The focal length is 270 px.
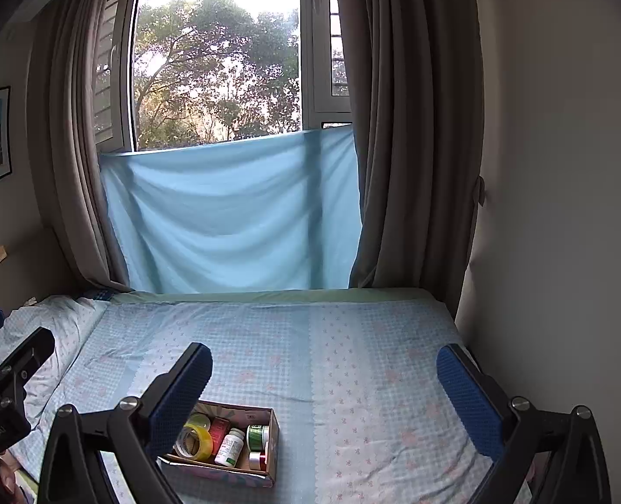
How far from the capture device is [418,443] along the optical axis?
1.573 feet

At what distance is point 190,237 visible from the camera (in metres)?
1.196

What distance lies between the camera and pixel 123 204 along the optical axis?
1.114m

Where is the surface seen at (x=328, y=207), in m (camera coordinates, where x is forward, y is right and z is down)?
(1.144, 0.078, -0.191)

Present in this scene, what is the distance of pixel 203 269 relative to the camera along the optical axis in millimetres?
1276

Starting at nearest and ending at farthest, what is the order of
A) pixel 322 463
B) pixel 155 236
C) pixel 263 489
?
pixel 263 489 → pixel 322 463 → pixel 155 236

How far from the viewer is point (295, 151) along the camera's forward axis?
1037 mm

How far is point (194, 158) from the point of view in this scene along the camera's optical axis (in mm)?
1035

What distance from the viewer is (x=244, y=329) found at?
882mm

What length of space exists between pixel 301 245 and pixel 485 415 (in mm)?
1168

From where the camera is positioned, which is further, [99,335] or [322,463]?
[99,335]

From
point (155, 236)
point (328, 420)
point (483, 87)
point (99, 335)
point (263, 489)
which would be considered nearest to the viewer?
point (263, 489)

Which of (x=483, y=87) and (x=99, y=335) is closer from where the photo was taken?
(x=483, y=87)

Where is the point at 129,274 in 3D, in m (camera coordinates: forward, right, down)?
(1.306, -1.073, 0.111)

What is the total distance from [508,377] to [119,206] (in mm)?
1867

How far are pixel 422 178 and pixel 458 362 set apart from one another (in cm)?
89.8

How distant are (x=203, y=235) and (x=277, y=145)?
54.5 cm

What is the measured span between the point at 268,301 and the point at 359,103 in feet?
2.640

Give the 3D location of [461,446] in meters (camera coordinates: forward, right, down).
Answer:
(0.439, 0.366, 0.471)

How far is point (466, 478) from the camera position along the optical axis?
0.356 meters

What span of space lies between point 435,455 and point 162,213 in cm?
140.6

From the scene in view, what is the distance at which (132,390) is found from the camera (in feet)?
2.050

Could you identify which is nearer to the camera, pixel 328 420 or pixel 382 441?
pixel 382 441
